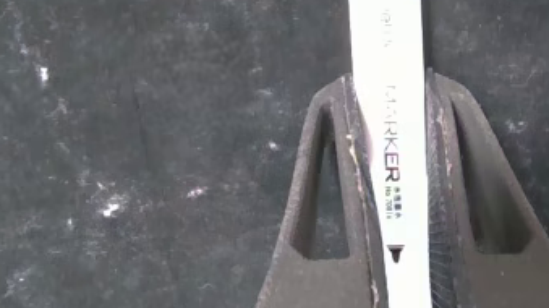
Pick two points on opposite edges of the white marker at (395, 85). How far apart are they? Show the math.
Real size ≈ 1.5 cm
Endpoints: (355, 87), (424, 84)
Apparent size = √((424 - 355)² + (87 - 84)²) = 69 px
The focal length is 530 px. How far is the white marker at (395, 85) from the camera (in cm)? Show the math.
Depth = focal length · real size / apparent size = 530 · 1.5 / 69 = 11.5 cm
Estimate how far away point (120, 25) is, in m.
0.123
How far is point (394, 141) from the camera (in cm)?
11.5
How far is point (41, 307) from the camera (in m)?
0.130
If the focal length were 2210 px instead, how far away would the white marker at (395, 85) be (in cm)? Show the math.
Depth = focal length · real size / apparent size = 2210 · 1.5 / 69 = 48.0 cm
